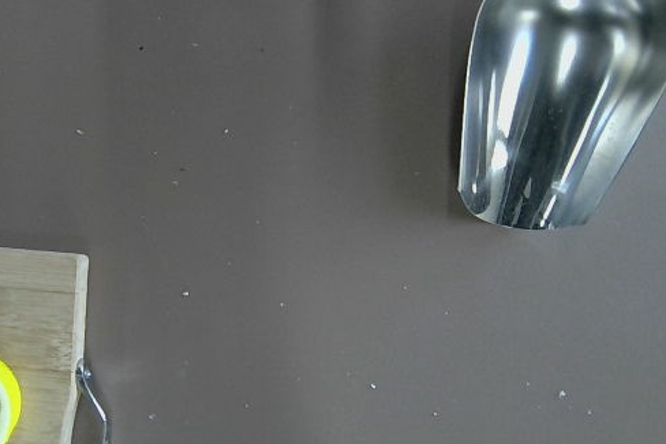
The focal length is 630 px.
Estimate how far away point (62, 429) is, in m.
0.355
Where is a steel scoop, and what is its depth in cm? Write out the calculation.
Position in the image: (579, 26)
Edges: (481, 9), (658, 97)
Size in the image = sqrt((658 - 481)^2 + (97 - 9)^2) = 198 px
Physical size ≈ 9.8 cm
Depth = focal length * physical size / size in the image = 630 * 9.8 / 198 = 31.2 cm
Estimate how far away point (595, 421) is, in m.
0.345
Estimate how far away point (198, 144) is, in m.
0.360
